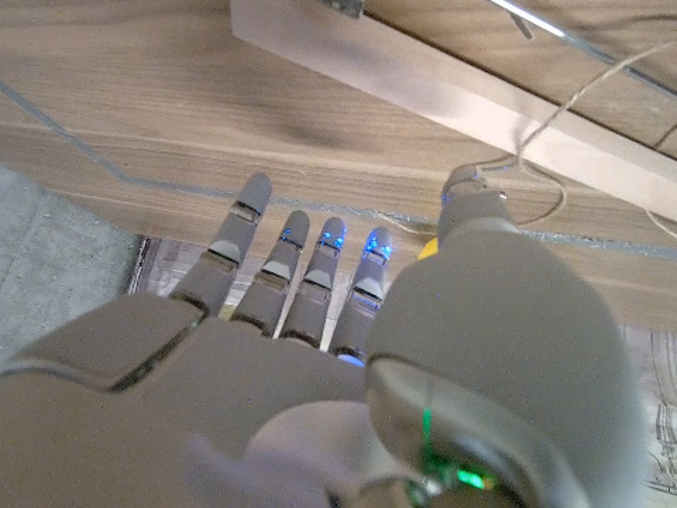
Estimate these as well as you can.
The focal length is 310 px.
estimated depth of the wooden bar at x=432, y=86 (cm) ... 15.6
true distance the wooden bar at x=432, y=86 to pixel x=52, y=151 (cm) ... 42.4
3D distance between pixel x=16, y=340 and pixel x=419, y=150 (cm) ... 66.4
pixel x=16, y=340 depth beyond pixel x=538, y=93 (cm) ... 31.4
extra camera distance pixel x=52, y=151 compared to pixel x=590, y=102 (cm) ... 18.5
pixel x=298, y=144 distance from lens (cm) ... 24.5
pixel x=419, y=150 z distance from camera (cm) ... 22.3
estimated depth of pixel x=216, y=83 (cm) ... 20.2
